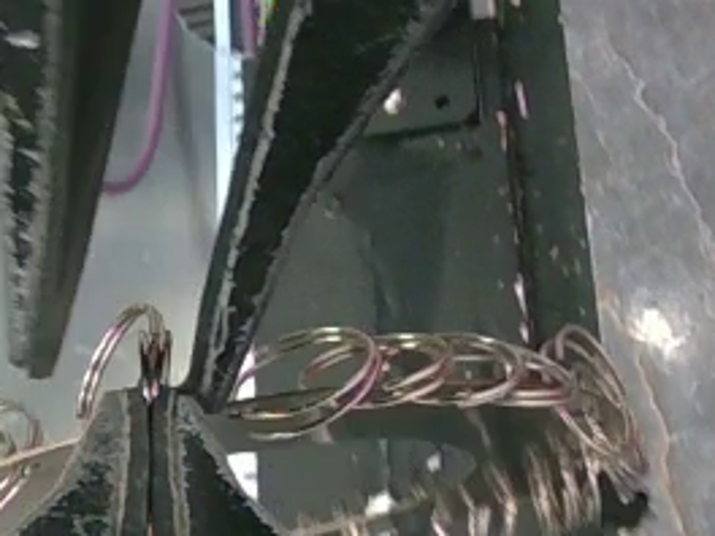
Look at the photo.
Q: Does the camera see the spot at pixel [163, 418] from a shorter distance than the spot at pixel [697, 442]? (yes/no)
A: Yes.
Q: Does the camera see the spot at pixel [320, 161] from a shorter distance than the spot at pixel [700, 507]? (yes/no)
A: Yes.
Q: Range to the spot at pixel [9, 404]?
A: Approx. 48.8 centimeters.
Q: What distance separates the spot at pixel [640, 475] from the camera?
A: Approx. 45.7 centimeters.
